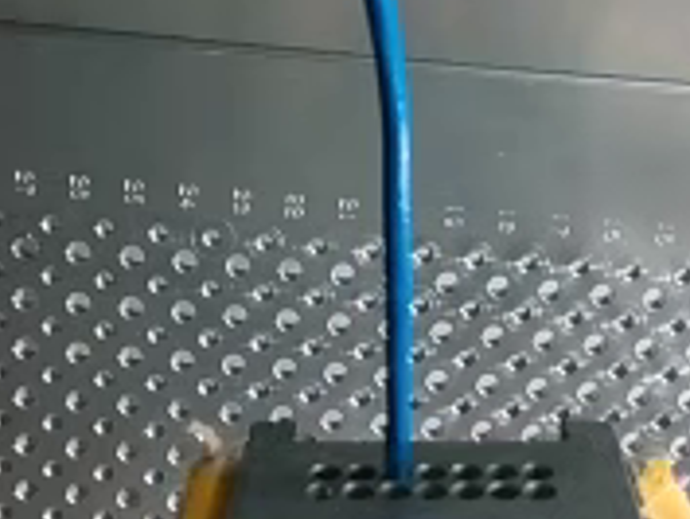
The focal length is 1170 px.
Please report the distance between the lens and the spot at pixel 629,239.
43.9 cm
Report the depth value at the spot at pixel 29,318.
45.7 cm
How far does the camera sit from the spot at pixel 142,485?
47.3 cm
What is the distance between the camera and the spot at pixel 649,345?
45.2 cm
